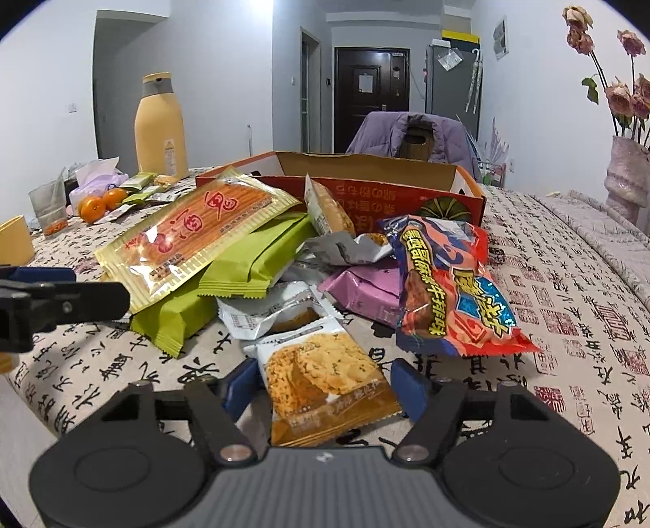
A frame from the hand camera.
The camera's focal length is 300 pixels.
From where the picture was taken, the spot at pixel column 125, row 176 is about 56.6 cm away.
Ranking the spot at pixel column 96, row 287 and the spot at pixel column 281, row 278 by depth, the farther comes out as the spot at pixel column 281, row 278.
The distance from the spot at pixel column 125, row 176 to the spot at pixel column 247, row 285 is 63.7 cm.
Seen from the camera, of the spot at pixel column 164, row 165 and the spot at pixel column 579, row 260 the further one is the spot at pixel column 164, row 165.
